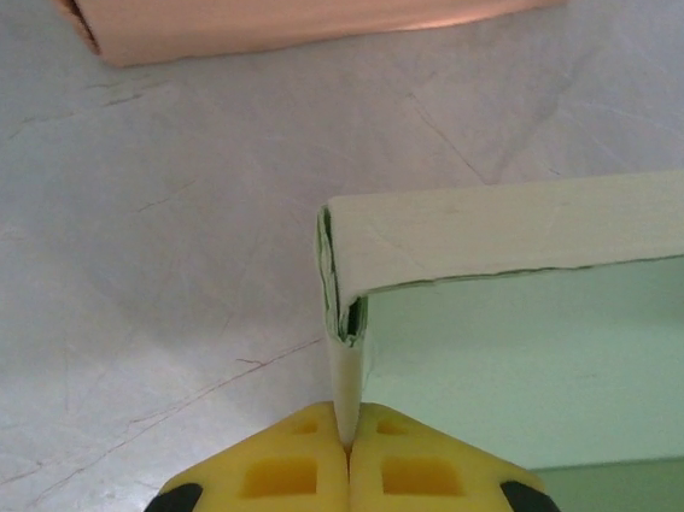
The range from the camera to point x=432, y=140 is 0.148 metres.
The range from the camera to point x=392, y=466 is 0.070 metres.
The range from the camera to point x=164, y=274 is 0.127 metres.
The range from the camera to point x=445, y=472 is 0.070 metres.
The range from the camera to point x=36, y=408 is 0.120 metres.
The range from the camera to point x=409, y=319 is 0.133 metres.
